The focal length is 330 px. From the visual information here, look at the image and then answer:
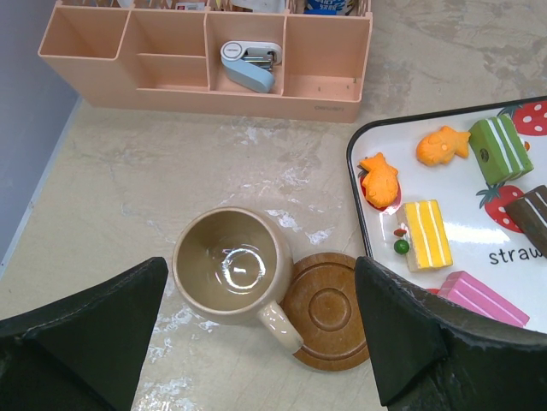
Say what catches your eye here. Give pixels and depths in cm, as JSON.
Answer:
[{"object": "peach rack", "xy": [205, 96], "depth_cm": 36.5}, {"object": "white tray", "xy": [466, 241], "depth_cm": 33.4}, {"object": "brown toy cake", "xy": [532, 205], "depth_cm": 31.6}]

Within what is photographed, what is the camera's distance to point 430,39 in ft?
1.345

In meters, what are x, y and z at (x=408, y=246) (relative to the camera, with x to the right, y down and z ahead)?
(0.125, 0.036, 0.317)

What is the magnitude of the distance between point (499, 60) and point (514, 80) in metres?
0.031

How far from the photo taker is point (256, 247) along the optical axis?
1.080 feet

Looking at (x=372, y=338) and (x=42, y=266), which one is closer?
(x=372, y=338)

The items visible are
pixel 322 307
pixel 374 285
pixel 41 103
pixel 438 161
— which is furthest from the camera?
pixel 41 103

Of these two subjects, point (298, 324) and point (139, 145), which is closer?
point (298, 324)

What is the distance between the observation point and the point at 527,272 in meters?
0.323

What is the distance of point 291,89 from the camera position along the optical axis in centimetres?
39.5

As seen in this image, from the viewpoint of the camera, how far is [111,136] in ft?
1.301

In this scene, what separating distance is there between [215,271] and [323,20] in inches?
10.54

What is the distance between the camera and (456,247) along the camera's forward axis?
333 millimetres

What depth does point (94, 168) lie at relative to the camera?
0.386m

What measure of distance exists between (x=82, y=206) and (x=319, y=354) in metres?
0.301

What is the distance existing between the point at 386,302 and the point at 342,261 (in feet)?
0.739

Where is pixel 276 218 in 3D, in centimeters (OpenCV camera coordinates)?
(-0.1, 1.1, 35.6)

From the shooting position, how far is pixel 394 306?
100 millimetres
